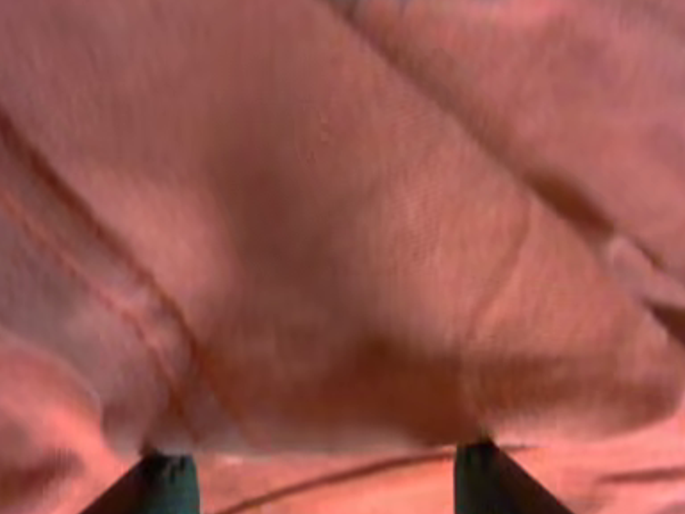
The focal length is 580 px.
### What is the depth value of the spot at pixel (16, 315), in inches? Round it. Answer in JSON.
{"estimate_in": 3}

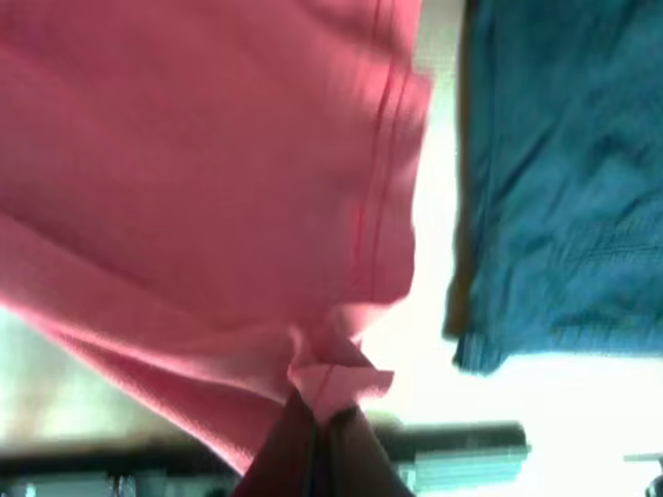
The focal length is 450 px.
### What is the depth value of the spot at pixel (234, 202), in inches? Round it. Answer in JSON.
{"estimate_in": 8}

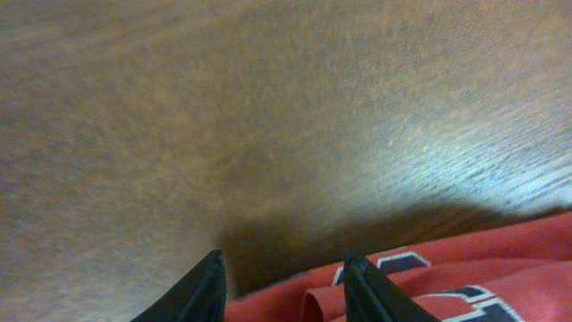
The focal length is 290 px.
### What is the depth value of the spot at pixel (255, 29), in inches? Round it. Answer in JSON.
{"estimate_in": 5}

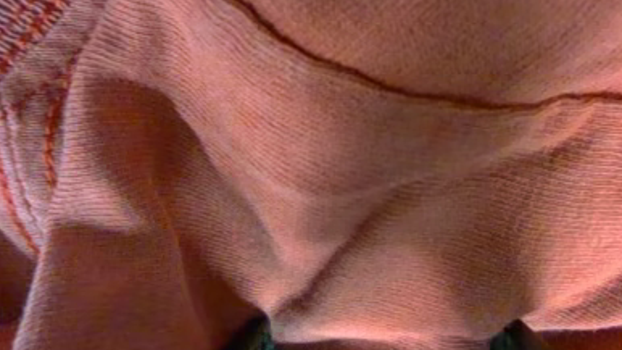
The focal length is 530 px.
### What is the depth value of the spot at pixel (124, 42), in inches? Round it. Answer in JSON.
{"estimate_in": 3}

